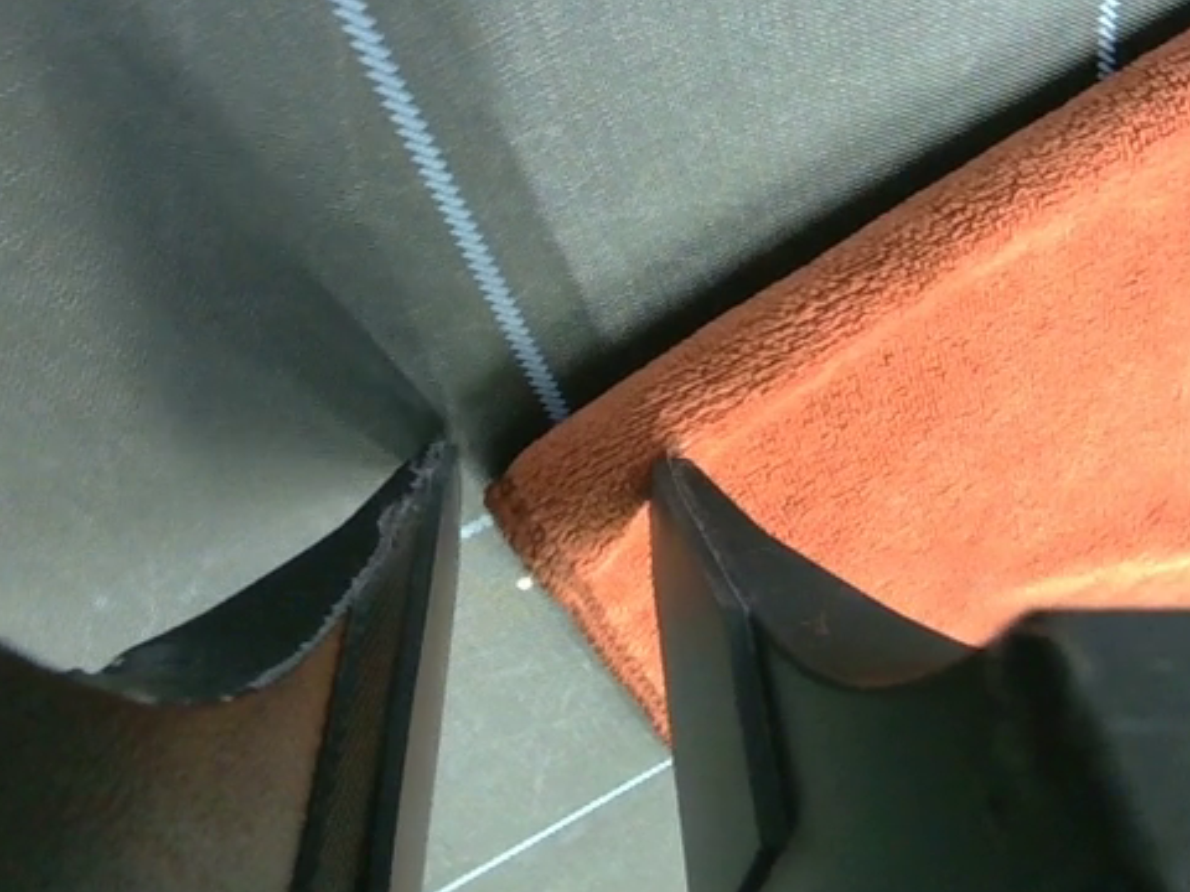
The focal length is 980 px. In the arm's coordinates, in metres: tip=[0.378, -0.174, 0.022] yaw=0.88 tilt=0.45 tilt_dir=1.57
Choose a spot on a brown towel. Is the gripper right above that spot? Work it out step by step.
Brown towel: pixel (1072, 382)
Where the gripper would land: (550, 459)
Gap right in the picture ≈ 0.111 m
Gap up in the picture ≈ -0.015 m (measured parallel to the ground, though from here the point appears above the landing spot)
Picture right, in the arm's axes = (cos(yaw), sin(yaw)) = (cos(0.88), sin(0.88)) = (0.637, 0.771)
Picture up, in the arm's axes = (-sin(yaw), cos(yaw)) = (-0.771, 0.637)
Move = gap right × picture right + gap up × picture up = 0.111 × (0.637, 0.771) + (-0.015) × (-0.771, 0.637) = (0.082, 0.076) m
New position = tip + move = (0.378, -0.174) + (0.082, 0.076) = (0.460, -0.098) m
Distance to move = √(0.082² + 0.076²) = 0.112 m
Lined up (within 0.02 m)? 0.112 ≥ 0.02, so no
